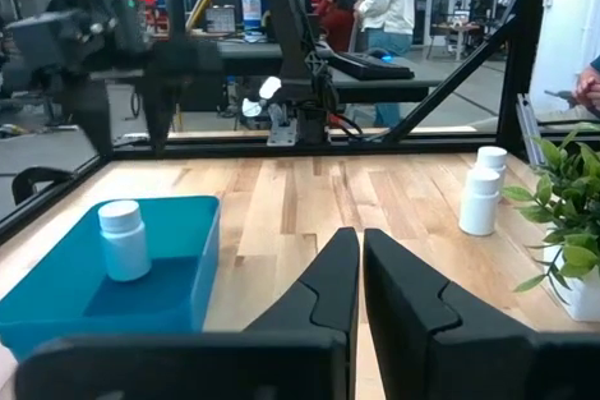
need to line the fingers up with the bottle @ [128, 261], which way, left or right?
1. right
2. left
2
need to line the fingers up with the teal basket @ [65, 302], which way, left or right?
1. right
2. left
2
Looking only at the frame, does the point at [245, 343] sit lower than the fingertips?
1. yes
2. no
1
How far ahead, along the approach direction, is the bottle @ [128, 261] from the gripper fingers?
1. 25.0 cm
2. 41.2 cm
1
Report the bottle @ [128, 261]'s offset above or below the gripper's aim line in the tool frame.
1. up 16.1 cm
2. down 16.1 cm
2
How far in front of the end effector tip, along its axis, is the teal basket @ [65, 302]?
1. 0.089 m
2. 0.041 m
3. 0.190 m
3
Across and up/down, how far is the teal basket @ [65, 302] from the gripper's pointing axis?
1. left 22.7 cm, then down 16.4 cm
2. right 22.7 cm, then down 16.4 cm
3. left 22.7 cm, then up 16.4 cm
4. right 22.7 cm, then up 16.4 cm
1
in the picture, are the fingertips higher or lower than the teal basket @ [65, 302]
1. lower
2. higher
2
